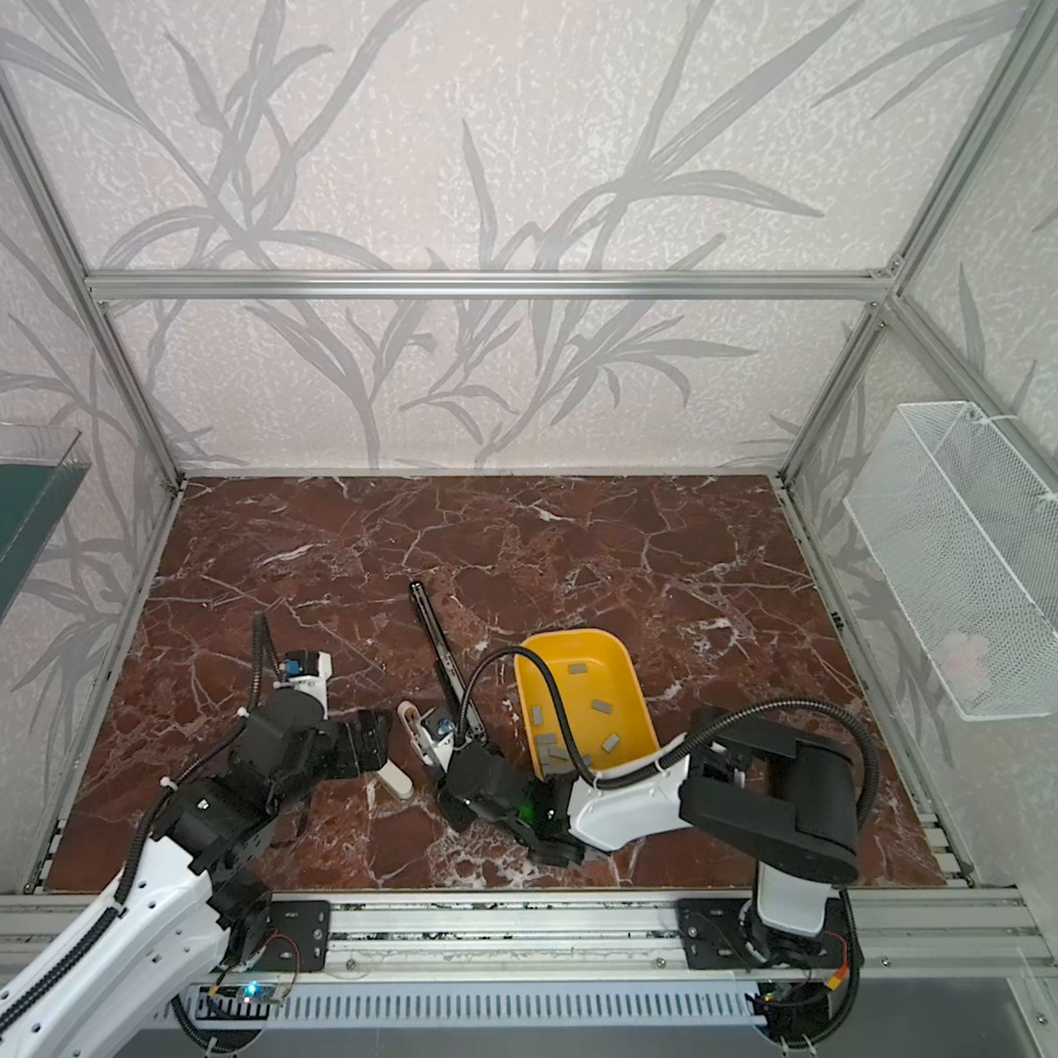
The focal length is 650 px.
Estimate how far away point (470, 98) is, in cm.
79.8
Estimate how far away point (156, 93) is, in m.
0.79
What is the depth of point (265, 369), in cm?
110.0
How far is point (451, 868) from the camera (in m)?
0.81
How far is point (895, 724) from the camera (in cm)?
97.5
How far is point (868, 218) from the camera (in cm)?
91.4
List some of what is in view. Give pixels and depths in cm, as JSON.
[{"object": "green circuit board left base", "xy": [257, 993], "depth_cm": 71.9}, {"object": "white wire mesh basket", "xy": [1032, 639], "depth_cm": 62.2}, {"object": "aluminium frame back crossbar", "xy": [431, 284], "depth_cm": 98.2}]
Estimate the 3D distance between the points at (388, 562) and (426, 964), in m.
0.58
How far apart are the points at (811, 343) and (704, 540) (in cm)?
36.7
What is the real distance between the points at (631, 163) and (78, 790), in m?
1.11
